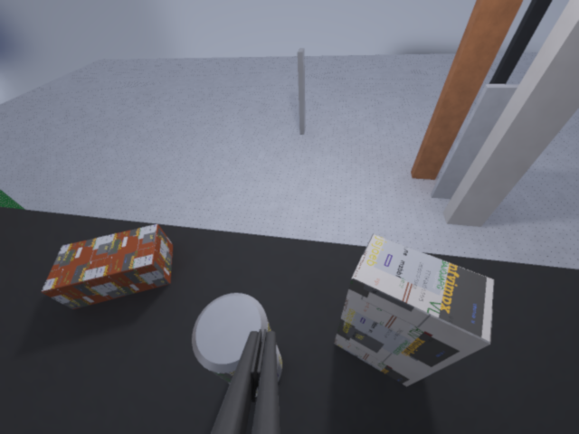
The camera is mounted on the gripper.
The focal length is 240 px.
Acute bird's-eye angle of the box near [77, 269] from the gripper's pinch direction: 16 degrees
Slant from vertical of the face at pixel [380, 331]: 0 degrees
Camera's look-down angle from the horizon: 48 degrees
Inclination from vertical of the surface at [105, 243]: 90 degrees
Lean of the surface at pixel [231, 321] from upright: 90 degrees
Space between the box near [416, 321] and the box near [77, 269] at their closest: 23.4 centimeters
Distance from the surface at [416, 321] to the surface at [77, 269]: 37.7 centimeters
